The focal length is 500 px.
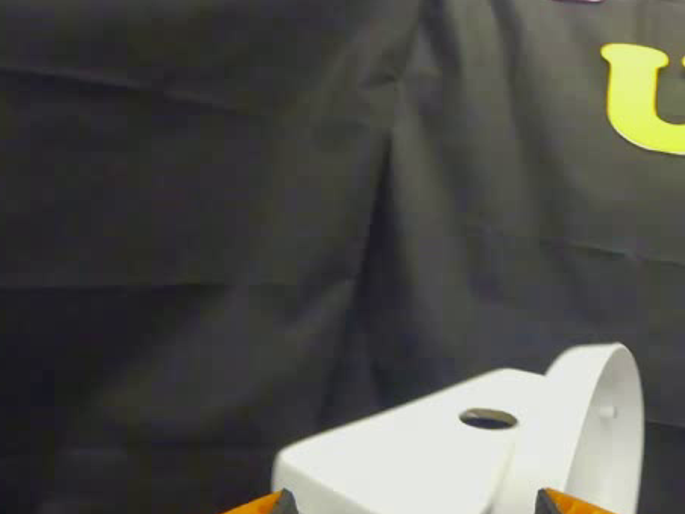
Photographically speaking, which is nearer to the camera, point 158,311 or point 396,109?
point 158,311

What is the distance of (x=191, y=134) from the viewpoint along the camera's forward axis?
884mm

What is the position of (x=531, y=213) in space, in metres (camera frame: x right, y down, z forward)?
(0.410, -0.116, 1.032)

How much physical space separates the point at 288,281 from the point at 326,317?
12.8 cm

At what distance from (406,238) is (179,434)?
67.3 cm

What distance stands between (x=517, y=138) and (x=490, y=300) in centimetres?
43.9

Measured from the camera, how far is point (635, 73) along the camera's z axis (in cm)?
99.4

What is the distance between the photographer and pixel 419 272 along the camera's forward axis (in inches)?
42.42

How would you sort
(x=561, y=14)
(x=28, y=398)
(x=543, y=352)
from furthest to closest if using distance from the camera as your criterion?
(x=561, y=14), (x=543, y=352), (x=28, y=398)

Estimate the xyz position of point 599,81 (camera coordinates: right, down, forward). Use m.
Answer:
(0.606, -0.516, 1.037)

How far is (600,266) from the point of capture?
0.934 meters

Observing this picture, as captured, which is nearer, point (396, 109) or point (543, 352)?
point (543, 352)

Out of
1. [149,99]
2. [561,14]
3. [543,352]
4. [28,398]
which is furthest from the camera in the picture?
[561,14]

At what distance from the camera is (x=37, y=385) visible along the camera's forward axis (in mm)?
704

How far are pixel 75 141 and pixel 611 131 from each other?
110.1 centimetres

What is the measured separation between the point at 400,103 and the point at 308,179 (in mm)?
384

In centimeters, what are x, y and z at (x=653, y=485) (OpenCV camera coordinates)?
(62.9, 54.5, 77.6)

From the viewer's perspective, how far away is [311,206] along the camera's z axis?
104.8 centimetres

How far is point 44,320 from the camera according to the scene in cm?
72.0

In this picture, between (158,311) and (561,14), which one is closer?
(158,311)

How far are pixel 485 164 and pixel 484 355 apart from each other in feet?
1.613

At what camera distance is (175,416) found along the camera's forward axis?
2.794 ft

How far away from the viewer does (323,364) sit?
104.8 cm
